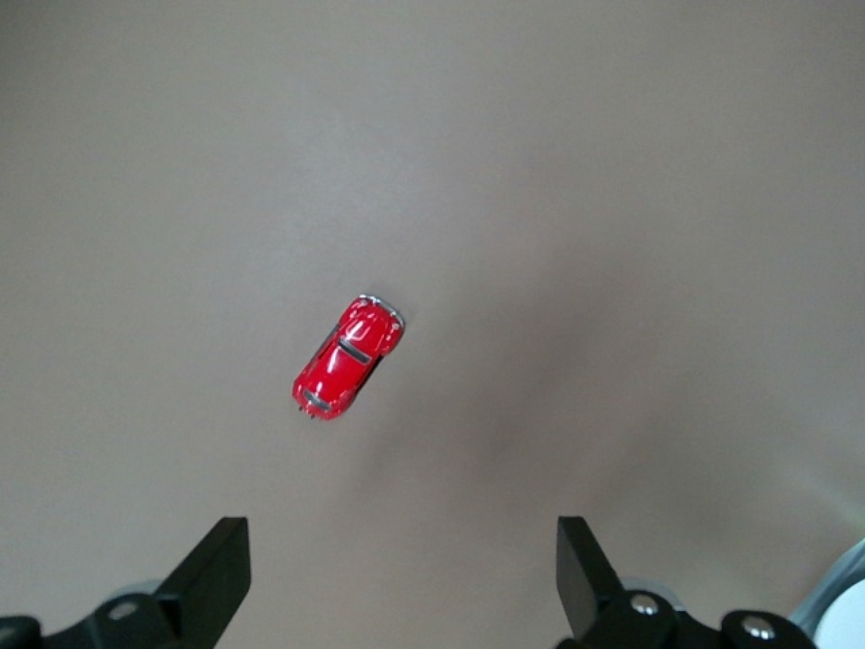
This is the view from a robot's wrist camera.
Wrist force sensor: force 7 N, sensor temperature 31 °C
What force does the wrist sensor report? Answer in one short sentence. The wrist sensor reports a force of 7 N.
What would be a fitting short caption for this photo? Red toy car on a plain surface
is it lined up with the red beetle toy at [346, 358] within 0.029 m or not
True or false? false
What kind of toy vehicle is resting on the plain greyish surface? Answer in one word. Car
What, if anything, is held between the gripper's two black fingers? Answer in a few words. Nothing, it is empty
